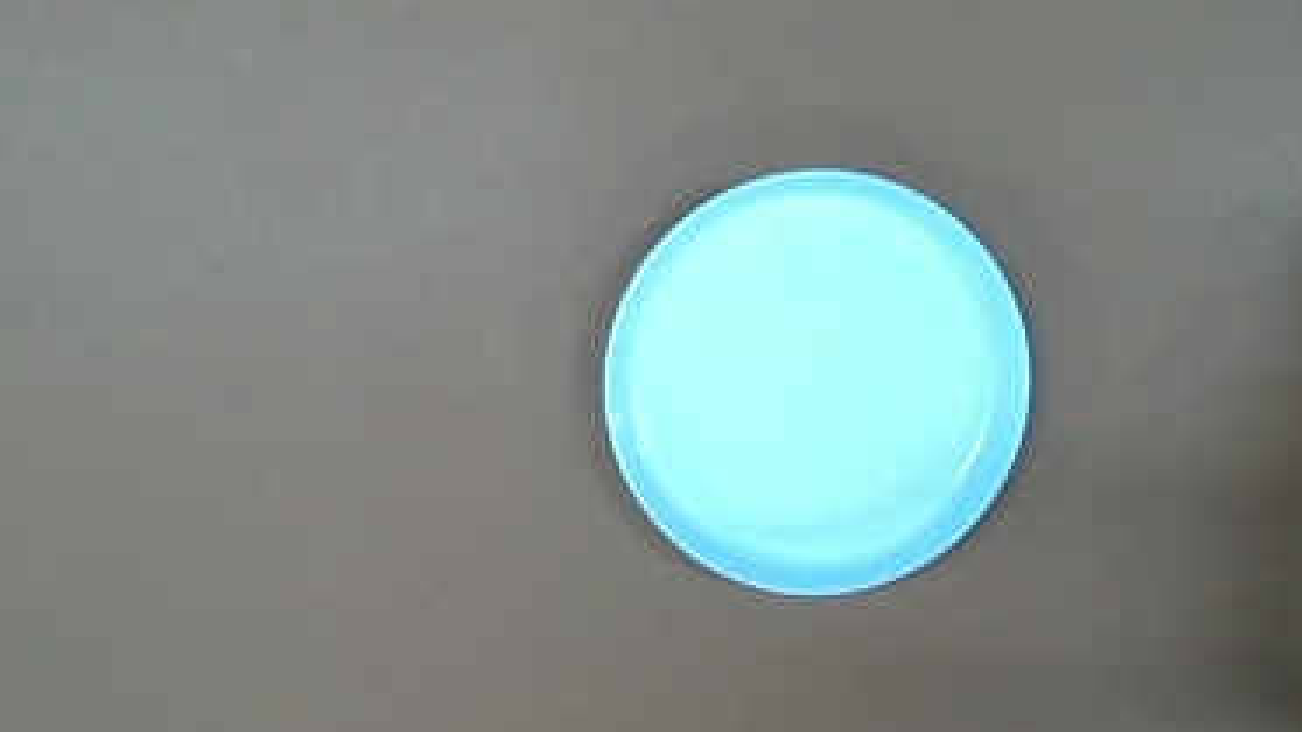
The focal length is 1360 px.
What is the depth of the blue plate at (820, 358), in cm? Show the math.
Actual size ≈ 18.6 cm
Edges: (607, 383), (1030, 383)
Size in the image = 1030 − 607 = 423 px
Distance from the camera = focal length × actual size ÷ size in the image = 1360 × 18.6 ÷ 423 = 59.8 cm
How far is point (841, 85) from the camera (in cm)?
58.8
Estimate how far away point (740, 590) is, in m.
0.63
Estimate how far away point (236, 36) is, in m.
0.59
